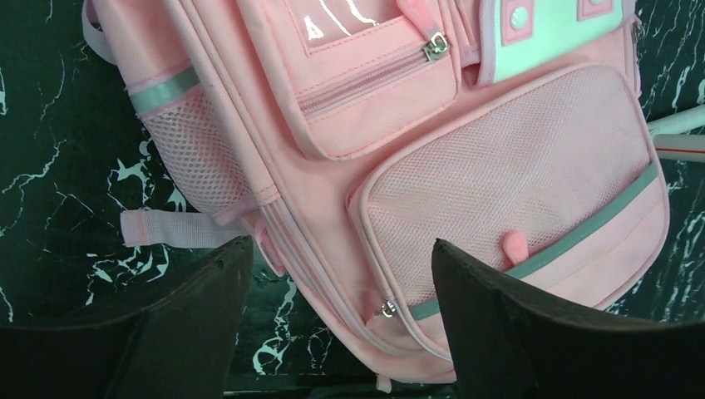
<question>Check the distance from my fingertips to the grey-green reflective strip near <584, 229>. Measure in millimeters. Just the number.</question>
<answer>159</answer>
